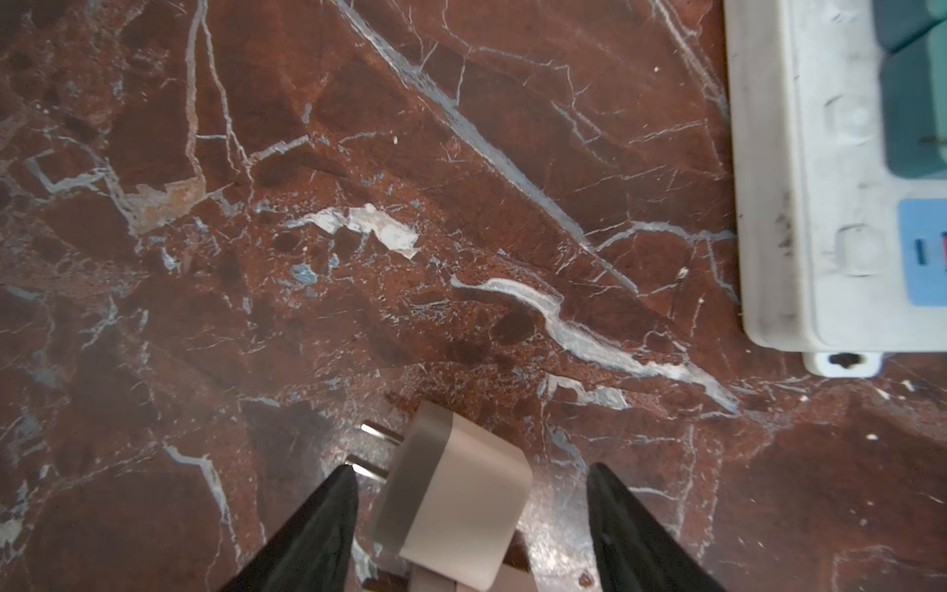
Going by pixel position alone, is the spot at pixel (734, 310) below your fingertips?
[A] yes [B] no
[B] no

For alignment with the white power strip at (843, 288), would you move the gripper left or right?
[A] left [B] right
[B] right

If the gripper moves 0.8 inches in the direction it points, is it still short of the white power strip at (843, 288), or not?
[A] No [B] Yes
[B] Yes

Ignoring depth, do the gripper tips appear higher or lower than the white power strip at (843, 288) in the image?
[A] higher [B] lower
[B] lower

